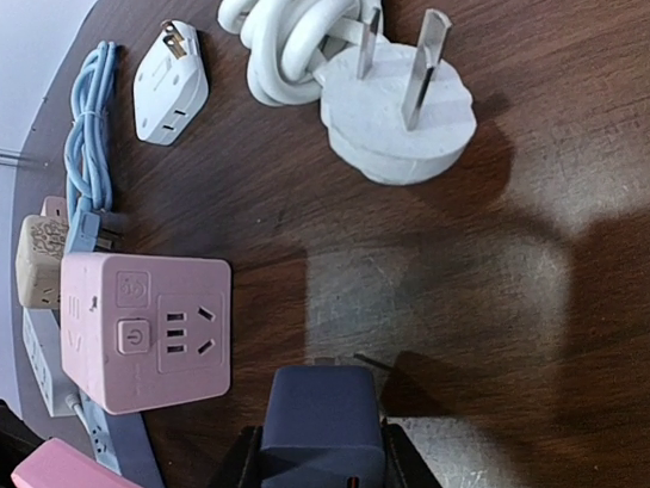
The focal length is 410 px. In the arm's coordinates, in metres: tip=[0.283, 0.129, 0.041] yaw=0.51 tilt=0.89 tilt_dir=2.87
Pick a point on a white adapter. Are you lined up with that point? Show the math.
White adapter: at (171, 88)
Going straight down, the gripper lands at: (320, 446)
Gap right in the picture ≈ -0.107 m
Gap up in the picture ≈ 0.144 m
Picture right, in the arm's axes = (cos(yaw), sin(yaw)) = (cos(0.51), sin(0.51)) = (0.873, 0.488)
Picture up, in the arm's axes = (-sin(yaw), cos(yaw)) = (-0.488, 0.873)
Move = gap right × picture right + gap up × picture up = -0.107 × (0.873, 0.488) + 0.144 × (-0.488, 0.873) = (-0.164, 0.073) m
New position = tip + move = (0.283, 0.129) + (-0.164, 0.073) = (0.119, 0.202) m
Distance to move = √((-0.164)² + 0.073²) = 0.180 m
Lined up (within 0.02 m)? 0.180 ≥ 0.02, so no
